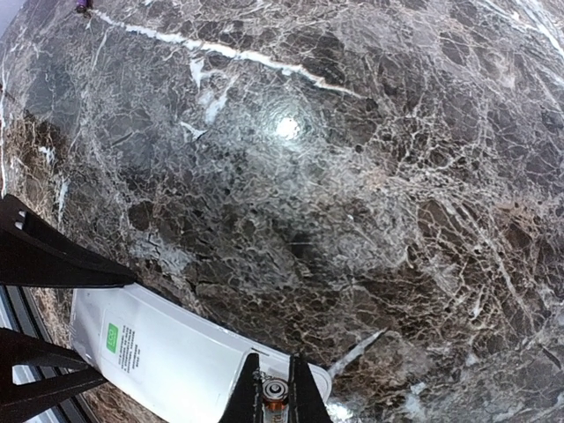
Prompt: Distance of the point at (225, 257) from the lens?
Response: 13.0 centimeters.

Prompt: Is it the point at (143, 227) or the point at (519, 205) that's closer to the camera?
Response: The point at (519, 205).

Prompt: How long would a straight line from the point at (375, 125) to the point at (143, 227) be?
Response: 12.1 centimeters.

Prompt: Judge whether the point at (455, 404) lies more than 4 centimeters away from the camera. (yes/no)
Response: Yes.

